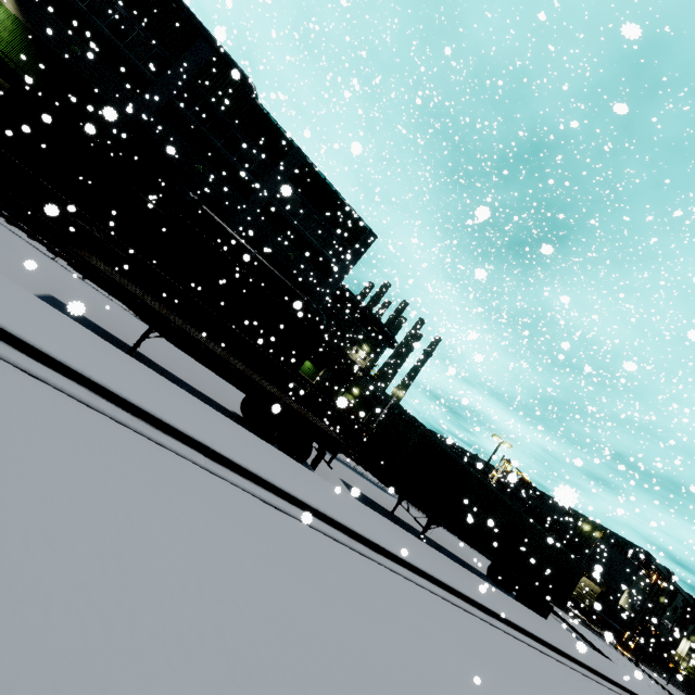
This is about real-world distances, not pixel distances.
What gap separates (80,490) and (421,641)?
19.8 ft

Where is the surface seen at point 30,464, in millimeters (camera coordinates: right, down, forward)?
(-3190, 1176, 3502)

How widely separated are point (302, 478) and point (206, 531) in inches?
190

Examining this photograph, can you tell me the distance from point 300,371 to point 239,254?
15783 millimetres

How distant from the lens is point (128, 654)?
99.5 inches

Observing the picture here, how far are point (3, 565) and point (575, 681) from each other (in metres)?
16.2

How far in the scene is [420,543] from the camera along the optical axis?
495 inches

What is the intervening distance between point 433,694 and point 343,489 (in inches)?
381

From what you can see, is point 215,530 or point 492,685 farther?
point 492,685

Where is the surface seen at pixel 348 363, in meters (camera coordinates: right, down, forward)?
(0.07, 2.13, 47.00)

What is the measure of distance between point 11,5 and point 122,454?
27.7m

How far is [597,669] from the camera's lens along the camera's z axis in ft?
47.7

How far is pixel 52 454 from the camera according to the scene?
3842 mm

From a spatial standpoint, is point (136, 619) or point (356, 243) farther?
point (356, 243)

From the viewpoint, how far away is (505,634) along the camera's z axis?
1049cm

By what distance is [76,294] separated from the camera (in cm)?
1159

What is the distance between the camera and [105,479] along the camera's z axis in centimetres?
408

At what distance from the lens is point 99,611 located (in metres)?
2.64

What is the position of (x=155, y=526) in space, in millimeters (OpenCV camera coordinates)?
(-2183, 2034, 3957)

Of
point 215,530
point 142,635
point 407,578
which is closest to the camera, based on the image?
point 142,635

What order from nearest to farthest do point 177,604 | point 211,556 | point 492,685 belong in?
point 177,604
point 211,556
point 492,685

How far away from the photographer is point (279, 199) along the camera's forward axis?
2533cm

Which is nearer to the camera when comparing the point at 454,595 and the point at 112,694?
the point at 112,694
